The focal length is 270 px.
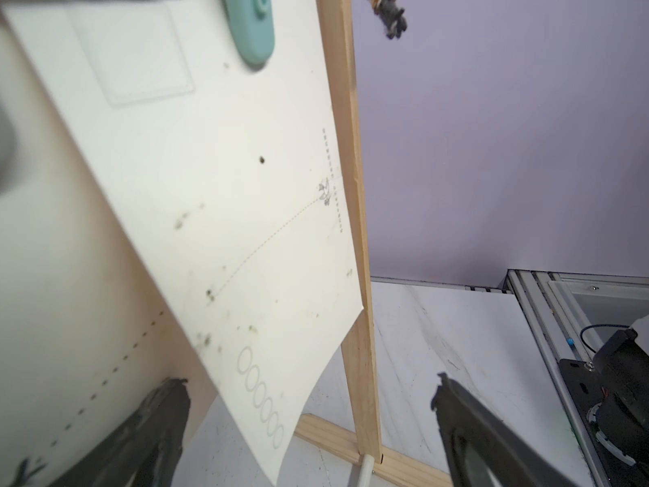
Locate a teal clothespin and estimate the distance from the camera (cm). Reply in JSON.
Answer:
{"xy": [250, 34], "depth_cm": 8.1}

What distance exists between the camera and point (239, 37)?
8.1 cm

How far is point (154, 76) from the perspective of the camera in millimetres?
65

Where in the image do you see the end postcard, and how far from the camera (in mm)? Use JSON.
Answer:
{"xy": [228, 210], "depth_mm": 90}

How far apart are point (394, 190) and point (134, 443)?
1.850ft

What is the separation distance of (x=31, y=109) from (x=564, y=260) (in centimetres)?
76.4

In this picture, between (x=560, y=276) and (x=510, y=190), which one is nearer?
(x=510, y=190)

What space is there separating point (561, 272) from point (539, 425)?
348mm

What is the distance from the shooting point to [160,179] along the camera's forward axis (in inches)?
2.72

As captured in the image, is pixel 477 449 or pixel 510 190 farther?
pixel 510 190

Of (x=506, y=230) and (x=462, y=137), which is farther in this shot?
(x=506, y=230)

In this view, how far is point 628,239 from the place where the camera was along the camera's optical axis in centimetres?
52.9

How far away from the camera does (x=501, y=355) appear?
46.1 centimetres

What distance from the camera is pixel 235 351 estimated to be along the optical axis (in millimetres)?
97

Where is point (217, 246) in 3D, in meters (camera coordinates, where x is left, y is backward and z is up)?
(0.035, -0.088, -0.001)

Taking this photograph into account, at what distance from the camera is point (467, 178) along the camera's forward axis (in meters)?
0.529

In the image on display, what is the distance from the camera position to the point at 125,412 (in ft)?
0.262

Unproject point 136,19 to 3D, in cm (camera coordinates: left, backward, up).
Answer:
(4.2, -5.9, 4.7)

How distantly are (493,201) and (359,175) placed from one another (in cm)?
49.5
